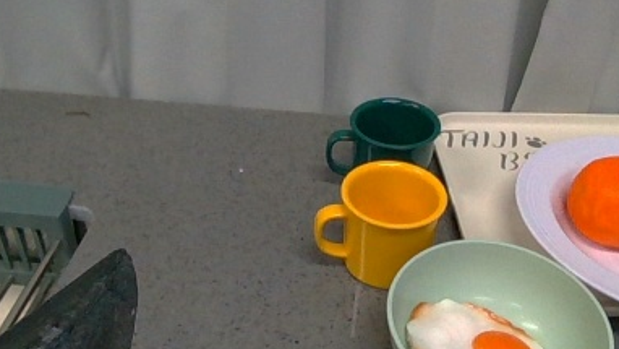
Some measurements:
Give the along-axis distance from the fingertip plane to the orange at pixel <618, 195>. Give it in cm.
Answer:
33.2
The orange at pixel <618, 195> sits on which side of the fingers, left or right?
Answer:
right
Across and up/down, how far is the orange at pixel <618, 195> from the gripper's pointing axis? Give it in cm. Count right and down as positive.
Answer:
20.2, 20.6
